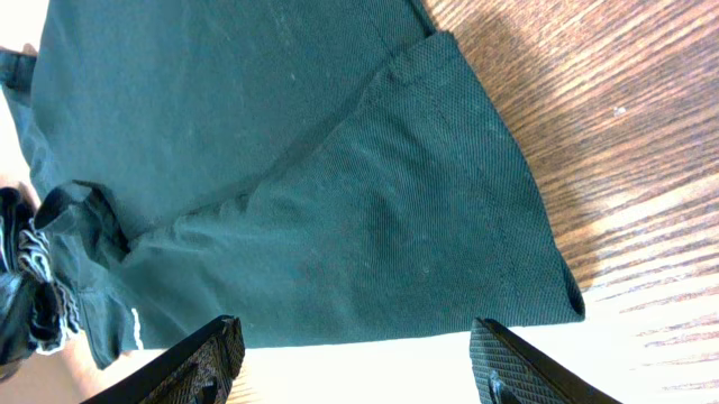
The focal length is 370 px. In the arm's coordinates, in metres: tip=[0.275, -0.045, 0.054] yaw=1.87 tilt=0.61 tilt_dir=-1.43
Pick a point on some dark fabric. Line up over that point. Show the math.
Dark fabric: pixel (271, 149)
Where the gripper would land: (447, 245)
Error right in the image: about -0.103 m
Error up in the image: about 0.025 m
Image right, in the arm's axes = (cos(yaw), sin(yaw)) = (cos(1.87), sin(1.87)) = (-0.295, 0.956)
Image up, in the arm's axes = (-sin(yaw), cos(yaw)) = (-0.956, -0.295)
Move = error right * image right + error up * image up = -0.103 * (-0.295, 0.956) + 0.025 * (-0.956, -0.295) = (0.006, -0.106) m
New position = tip + move = (0.275, -0.045) + (0.006, -0.106) = (0.281, -0.151) m
Length of the move = sqrt(0.006^2 + (-0.106)^2) = 0.106 m
Lined up before the move (within 0.02 m)? 0.106 >= 0.02, so no
